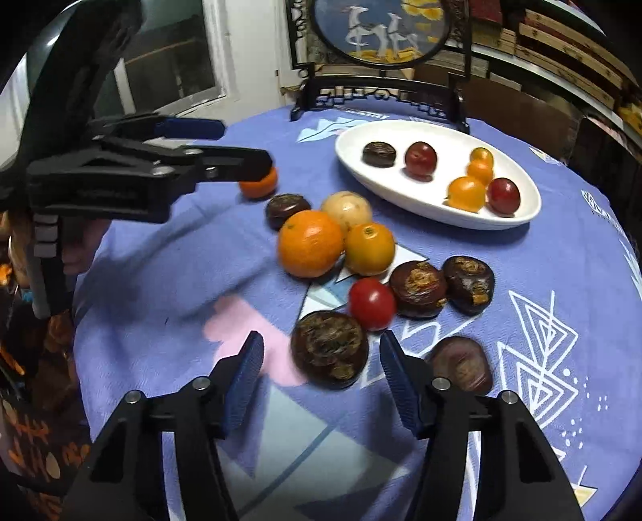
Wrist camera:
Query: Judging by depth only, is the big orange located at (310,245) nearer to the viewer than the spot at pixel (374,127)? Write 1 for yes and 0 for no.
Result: 1
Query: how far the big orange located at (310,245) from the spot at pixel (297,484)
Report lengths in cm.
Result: 13.8 centimeters.
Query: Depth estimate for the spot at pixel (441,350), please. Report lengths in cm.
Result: 11.6 centimeters.
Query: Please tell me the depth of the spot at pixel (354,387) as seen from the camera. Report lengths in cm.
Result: 12.4 centimeters.
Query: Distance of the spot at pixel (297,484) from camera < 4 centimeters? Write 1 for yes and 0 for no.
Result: 0
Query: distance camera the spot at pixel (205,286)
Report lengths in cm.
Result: 17.4 centimeters.
